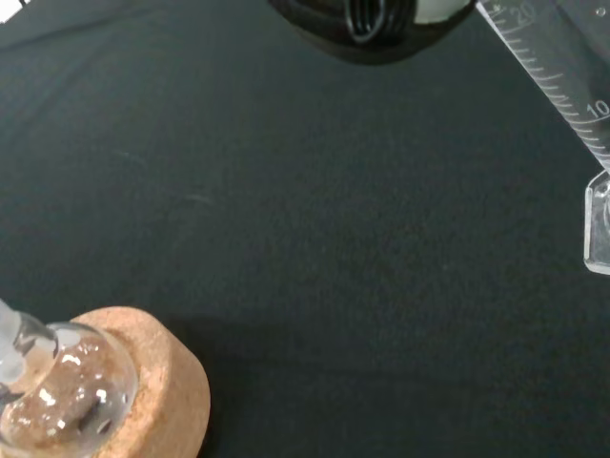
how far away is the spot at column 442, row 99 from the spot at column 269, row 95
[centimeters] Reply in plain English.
About 11.5 cm.
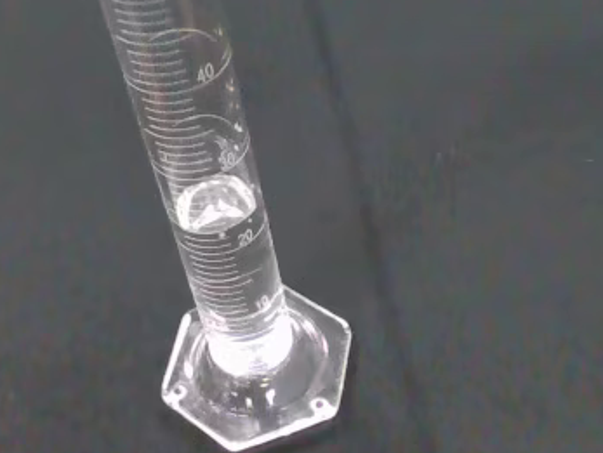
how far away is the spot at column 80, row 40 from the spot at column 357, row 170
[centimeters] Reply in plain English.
About 15.7 cm.
